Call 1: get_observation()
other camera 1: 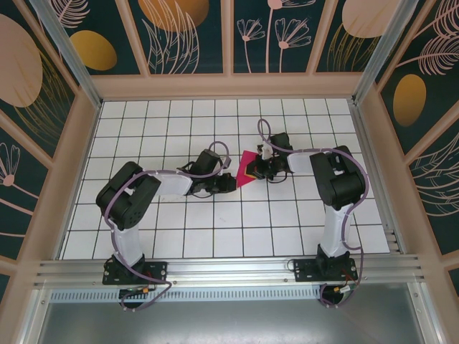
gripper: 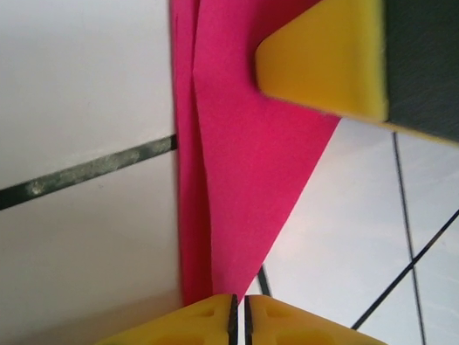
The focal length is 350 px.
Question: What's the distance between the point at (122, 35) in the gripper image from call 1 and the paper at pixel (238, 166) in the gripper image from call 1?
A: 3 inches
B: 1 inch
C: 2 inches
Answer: C

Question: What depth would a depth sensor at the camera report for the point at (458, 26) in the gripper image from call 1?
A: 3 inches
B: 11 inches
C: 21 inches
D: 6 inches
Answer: A

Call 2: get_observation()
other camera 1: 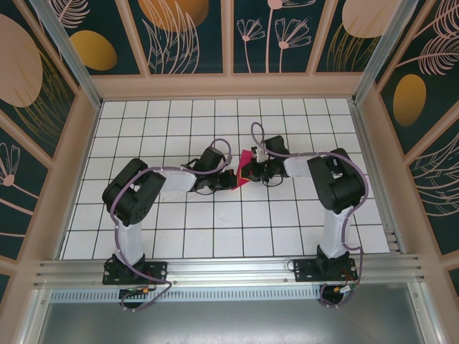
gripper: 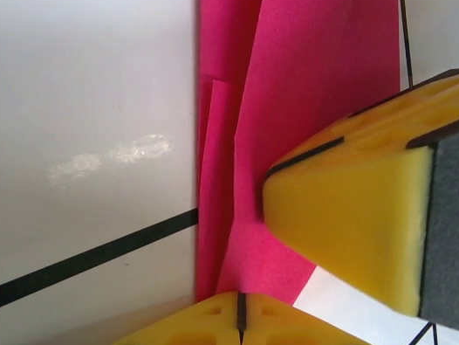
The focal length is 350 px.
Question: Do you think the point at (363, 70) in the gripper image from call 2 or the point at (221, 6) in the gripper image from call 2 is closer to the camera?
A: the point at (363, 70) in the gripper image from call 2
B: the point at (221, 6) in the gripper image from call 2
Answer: B

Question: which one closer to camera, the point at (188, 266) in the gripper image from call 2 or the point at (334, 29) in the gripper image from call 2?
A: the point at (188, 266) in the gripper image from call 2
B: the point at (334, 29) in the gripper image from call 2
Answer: A

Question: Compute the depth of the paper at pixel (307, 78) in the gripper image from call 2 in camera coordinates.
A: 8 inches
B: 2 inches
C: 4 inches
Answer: C

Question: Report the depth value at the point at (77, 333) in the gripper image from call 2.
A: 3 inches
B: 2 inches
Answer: A

